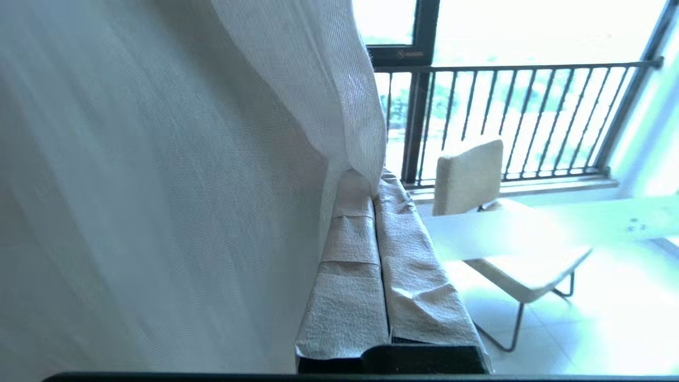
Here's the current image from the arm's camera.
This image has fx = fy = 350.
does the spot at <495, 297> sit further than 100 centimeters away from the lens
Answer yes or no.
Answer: Yes.
